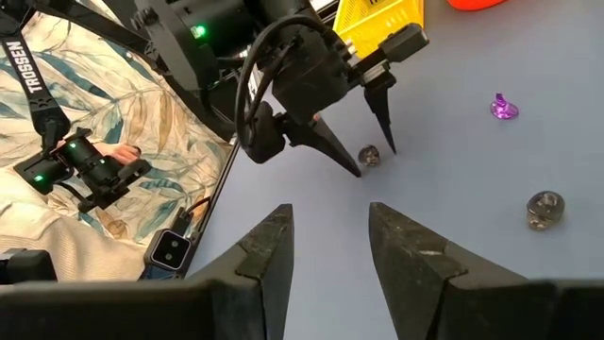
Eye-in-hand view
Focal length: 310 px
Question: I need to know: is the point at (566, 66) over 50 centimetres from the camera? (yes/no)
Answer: no

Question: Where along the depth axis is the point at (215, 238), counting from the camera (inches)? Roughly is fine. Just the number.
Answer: 17

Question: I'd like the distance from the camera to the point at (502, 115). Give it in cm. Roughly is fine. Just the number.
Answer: 25

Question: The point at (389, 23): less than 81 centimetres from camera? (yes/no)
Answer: yes

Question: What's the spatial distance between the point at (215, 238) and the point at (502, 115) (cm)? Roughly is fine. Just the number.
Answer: 36

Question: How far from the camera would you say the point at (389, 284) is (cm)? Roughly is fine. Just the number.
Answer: 9

